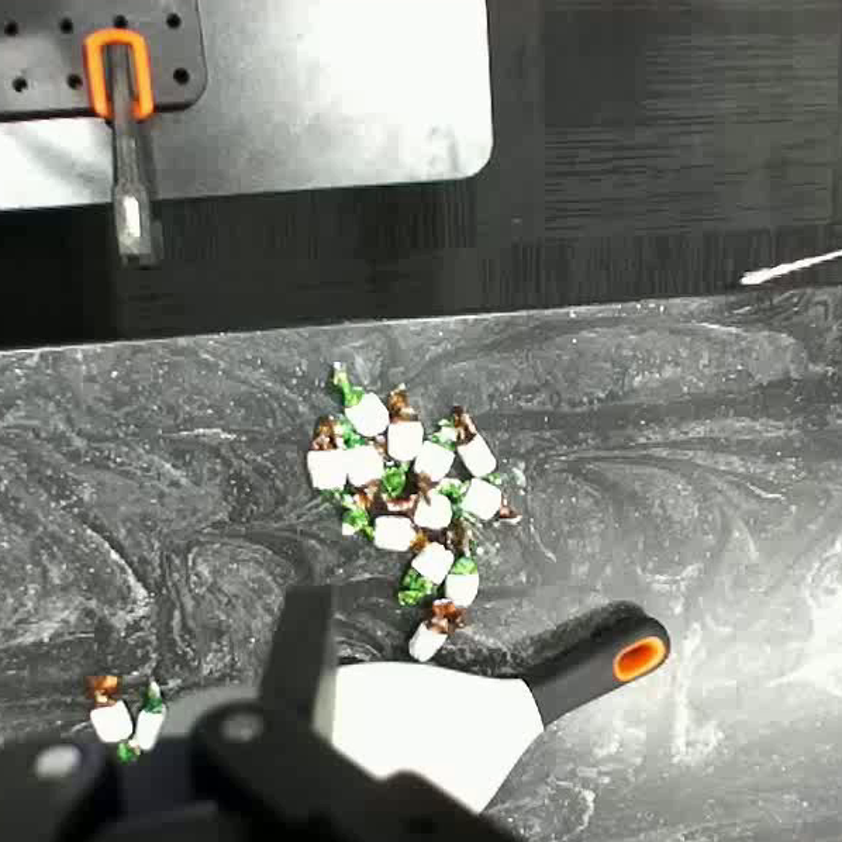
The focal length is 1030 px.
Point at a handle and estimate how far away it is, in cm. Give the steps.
Location: (625, 649)
Edge pixels: (534, 696), (666, 630)
Apparent size = √((666 − 534)² + (696 − 630)²) = 148 px
Physical size ≈ 9.4 cm
Depth = focal length × physical size / apparent size = 1030 × 9.4 / 148 = 65.4 cm
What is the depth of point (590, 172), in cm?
158.8
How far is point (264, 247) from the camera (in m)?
1.509
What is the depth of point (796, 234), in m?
1.688
